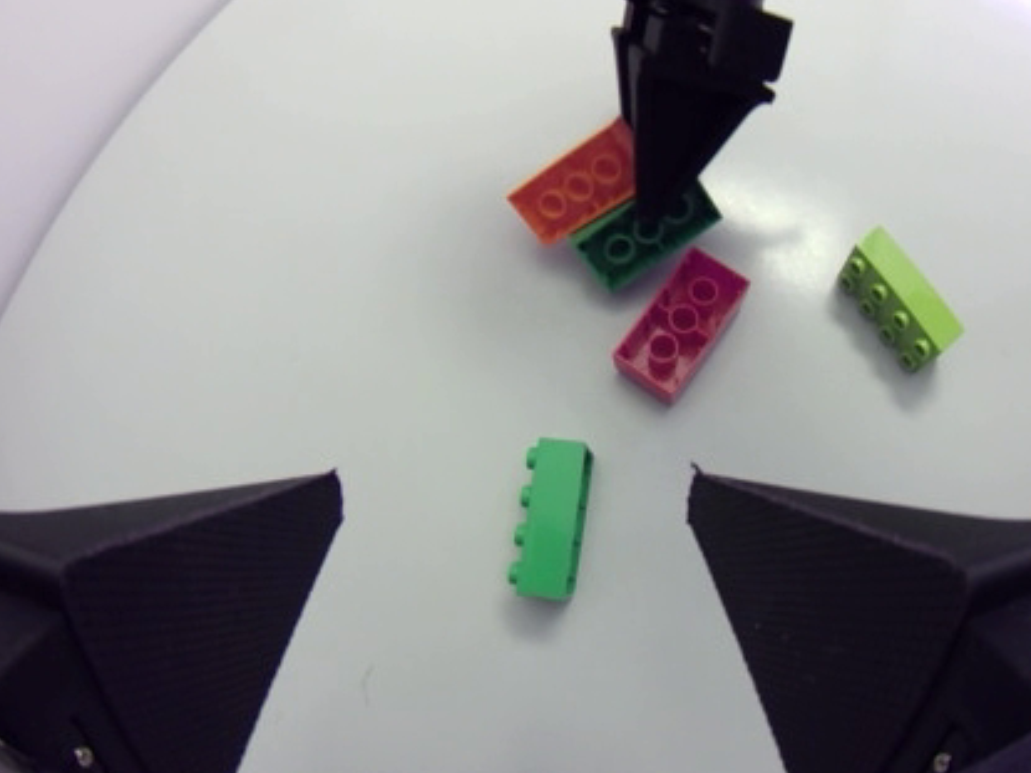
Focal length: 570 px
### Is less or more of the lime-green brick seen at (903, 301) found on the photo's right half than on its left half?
more

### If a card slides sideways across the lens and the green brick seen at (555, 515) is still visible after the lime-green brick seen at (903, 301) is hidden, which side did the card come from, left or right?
right

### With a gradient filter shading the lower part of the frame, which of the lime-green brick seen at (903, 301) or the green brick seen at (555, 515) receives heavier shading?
the green brick

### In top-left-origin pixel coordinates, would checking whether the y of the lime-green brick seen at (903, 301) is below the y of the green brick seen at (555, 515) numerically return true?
yes

